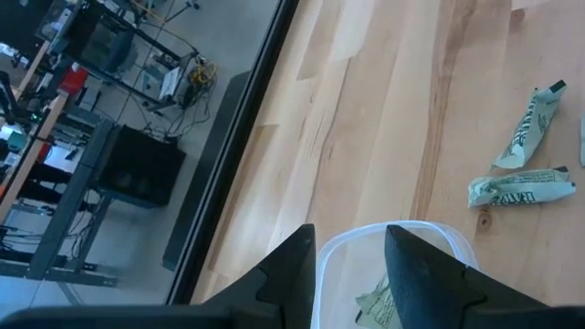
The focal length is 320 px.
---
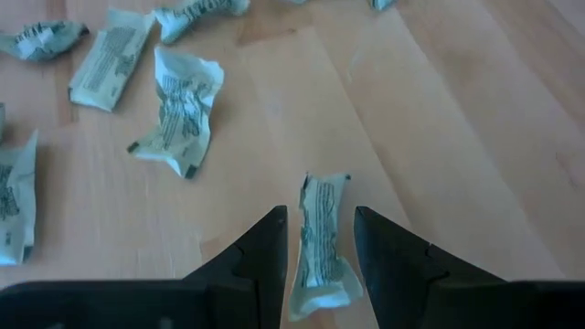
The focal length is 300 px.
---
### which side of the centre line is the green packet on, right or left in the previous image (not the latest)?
right

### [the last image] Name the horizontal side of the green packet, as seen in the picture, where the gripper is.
right

